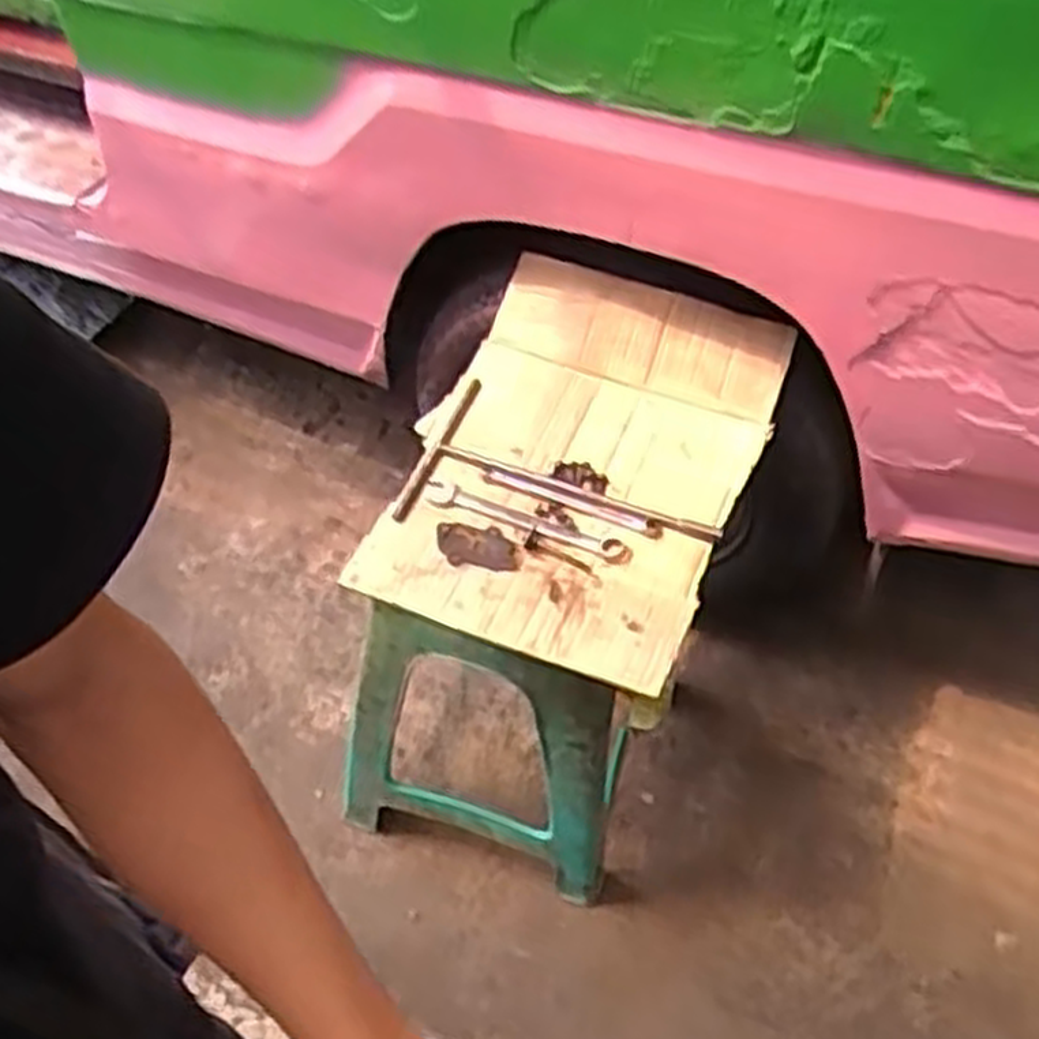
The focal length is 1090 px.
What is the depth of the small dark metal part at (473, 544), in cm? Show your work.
Opposite edges: (436, 542), (518, 552)
Physical size across the line of sight ≈ 7.8 cm
Apparent size = √((518 − 436)² + (552 − 542)²) = 83 px
Depth = focal length × physical size ÷ apparent size = 1090 × 7.8 ÷ 83 = 102.4 cm
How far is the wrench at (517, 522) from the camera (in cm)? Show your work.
Opposite edges: (424, 490), (629, 560)
Physical size across the line of sight ≈ 21.0 cm
Apparent size = √((629 − 424)² + (560 − 490)²) = 217 px
Depth = focal length × physical size ÷ apparent size = 1090 × 21.0 ÷ 217 = 105.5 cm
